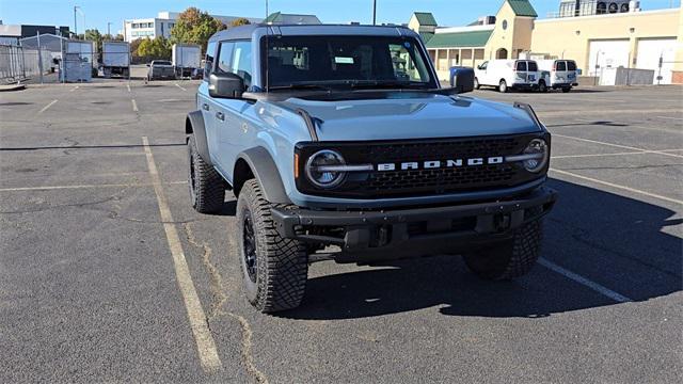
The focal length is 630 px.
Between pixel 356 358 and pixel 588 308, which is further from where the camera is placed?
pixel 588 308

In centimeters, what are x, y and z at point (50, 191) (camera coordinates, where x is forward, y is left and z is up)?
(814, 377, 1)

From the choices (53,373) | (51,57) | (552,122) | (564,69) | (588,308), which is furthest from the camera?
(51,57)

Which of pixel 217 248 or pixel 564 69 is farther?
pixel 564 69

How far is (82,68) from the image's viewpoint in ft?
139

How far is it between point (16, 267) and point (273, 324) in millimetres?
2508

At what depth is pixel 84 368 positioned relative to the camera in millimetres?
3562

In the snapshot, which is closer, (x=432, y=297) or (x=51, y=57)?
(x=432, y=297)

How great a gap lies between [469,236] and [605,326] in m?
1.18

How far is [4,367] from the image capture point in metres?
3.56

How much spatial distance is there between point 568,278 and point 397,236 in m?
2.07

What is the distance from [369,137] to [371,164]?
165mm

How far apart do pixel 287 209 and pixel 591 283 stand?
2.66m

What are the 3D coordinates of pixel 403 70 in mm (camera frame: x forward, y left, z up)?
(5492, -547, 1061)

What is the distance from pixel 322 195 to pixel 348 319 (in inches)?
40.0

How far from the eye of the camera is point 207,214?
23.1 ft

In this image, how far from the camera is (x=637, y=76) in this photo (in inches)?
1923

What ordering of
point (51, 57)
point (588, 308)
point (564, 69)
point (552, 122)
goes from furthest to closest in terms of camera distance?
point (51, 57) > point (564, 69) > point (552, 122) > point (588, 308)

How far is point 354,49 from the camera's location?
17.6ft

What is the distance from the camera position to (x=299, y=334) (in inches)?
159

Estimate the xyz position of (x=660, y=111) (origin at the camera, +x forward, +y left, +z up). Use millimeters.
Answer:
(22703, -11531, 2917)

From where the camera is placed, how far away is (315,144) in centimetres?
364

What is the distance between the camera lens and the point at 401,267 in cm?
534
